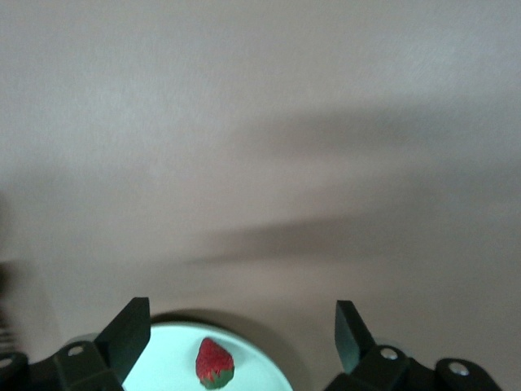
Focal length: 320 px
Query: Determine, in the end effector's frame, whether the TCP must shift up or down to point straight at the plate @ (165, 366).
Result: down
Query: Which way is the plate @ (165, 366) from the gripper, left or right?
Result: left
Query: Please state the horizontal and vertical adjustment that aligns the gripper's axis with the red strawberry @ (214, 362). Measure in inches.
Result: left by 1.1in, then down by 3.0in
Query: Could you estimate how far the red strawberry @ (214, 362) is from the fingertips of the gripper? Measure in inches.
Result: 4.6in
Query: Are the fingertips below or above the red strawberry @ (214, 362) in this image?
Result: above
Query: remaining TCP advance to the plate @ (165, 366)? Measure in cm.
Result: 10.5cm
